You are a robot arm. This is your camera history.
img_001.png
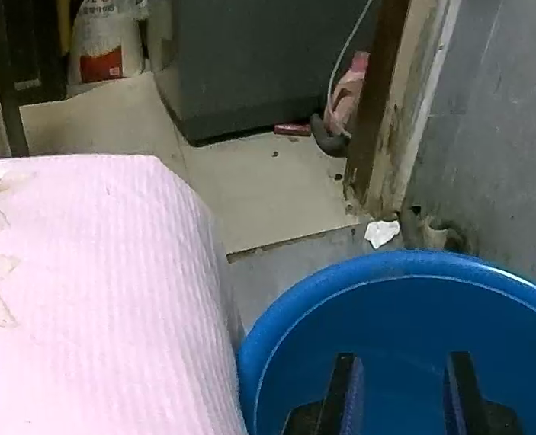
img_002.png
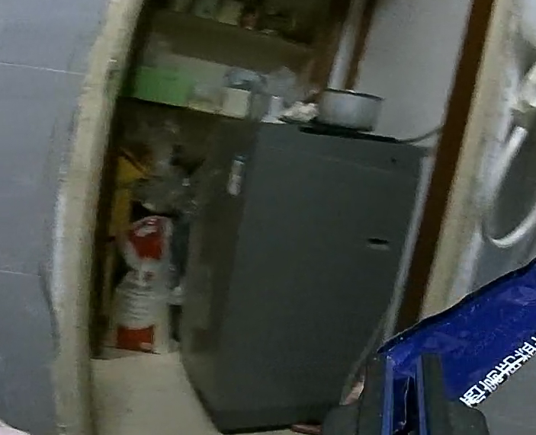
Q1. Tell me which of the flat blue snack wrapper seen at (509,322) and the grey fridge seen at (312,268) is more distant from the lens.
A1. I'd go with the grey fridge.

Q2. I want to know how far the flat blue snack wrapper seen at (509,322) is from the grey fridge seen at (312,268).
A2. 42.3 inches or so.

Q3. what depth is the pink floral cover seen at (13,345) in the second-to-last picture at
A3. 6.1 inches from the camera.

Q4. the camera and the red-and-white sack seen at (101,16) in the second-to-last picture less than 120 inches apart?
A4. yes

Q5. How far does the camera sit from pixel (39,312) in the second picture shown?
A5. It's 26.5 inches away.

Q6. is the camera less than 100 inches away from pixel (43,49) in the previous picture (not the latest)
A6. yes

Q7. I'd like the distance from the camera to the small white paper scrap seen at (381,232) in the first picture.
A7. About 36.5 inches from the camera.

